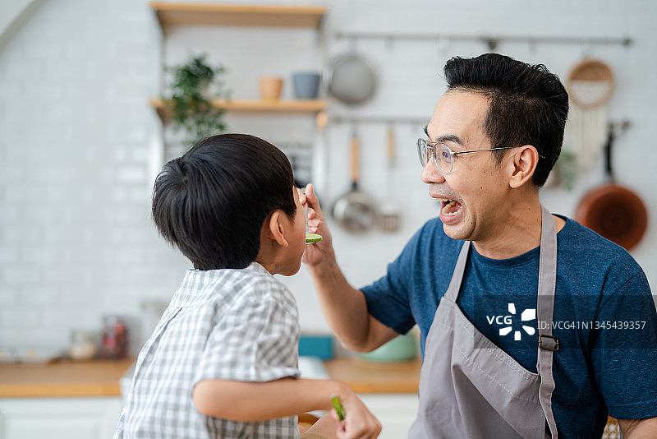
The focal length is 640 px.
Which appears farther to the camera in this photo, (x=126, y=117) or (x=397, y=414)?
(x=126, y=117)

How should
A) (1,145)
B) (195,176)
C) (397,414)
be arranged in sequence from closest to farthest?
(195,176) → (397,414) → (1,145)

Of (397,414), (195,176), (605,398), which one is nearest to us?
(195,176)

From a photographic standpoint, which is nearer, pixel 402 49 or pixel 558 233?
pixel 558 233

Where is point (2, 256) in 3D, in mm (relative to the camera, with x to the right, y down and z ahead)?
(-1714, 196, 3361)

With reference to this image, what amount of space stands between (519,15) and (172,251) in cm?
232

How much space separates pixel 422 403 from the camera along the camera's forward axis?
1.62 meters

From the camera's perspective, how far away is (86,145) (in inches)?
135

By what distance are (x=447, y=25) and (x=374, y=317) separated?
2165 millimetres

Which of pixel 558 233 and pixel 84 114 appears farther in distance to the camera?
pixel 84 114

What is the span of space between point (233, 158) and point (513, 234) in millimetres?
802

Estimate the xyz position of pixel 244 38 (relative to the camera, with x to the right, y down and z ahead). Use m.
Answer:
(-0.46, -0.99, 3.48)

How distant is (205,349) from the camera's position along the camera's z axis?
101 cm

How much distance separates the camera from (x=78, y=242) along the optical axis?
341 cm

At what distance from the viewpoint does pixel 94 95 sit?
3422 mm

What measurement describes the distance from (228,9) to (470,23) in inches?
52.3

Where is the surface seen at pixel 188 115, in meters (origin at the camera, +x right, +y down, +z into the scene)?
(-0.70, -0.52, 3.22)

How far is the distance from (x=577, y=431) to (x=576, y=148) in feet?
7.72

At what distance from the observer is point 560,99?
1579 millimetres

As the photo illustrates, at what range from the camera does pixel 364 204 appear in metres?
3.46

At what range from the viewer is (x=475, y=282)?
5.48ft

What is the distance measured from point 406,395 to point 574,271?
1537 millimetres

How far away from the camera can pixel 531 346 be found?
1.55 meters
